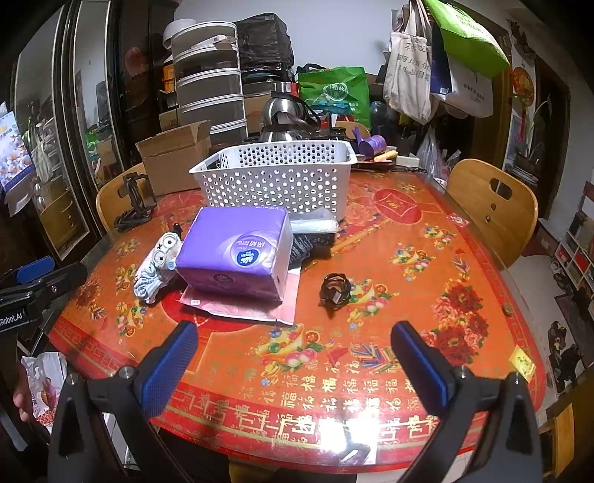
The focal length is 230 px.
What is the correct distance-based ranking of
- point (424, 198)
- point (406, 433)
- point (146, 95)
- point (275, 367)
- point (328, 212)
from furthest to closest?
point (146, 95) > point (424, 198) > point (328, 212) > point (275, 367) > point (406, 433)

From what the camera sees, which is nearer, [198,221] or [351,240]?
[198,221]

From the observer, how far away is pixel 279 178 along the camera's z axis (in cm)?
35.7

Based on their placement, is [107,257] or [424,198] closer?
[107,257]

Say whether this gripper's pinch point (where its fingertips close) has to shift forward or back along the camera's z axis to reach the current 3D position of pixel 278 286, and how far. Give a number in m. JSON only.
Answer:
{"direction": "forward", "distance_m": 0.118}

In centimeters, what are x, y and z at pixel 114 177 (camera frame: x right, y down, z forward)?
(-144.7, -62.7, 133.1)

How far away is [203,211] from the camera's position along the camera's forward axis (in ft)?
0.92

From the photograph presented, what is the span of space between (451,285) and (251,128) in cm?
112.9

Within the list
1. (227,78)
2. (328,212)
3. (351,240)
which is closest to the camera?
(328,212)

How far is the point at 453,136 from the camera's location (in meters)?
0.73

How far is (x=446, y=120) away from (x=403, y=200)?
0.67m

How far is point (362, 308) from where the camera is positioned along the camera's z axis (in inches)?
10.64

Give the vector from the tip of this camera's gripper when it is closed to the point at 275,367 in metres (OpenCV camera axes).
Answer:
(-0.021, 0.082, 0.090)

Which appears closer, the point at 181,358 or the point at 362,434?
the point at 181,358

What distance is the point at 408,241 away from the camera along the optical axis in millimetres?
369

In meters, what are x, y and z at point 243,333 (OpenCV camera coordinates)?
(-0.059, 0.092, 0.254)

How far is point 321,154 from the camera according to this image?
0.51 m

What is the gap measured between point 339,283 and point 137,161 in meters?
1.20

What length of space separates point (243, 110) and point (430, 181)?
2.270 feet

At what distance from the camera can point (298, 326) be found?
0.26m

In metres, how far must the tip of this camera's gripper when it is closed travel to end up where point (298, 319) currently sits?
0.14

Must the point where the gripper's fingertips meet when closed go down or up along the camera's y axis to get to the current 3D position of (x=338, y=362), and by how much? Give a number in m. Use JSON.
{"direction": "down", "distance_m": 0.077}

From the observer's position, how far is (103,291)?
315 mm

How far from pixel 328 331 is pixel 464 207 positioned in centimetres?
74.0

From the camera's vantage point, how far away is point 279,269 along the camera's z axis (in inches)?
9.53

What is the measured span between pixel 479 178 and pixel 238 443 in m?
0.92

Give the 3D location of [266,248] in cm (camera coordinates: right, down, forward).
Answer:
(-2.8, -0.7, 23.0)
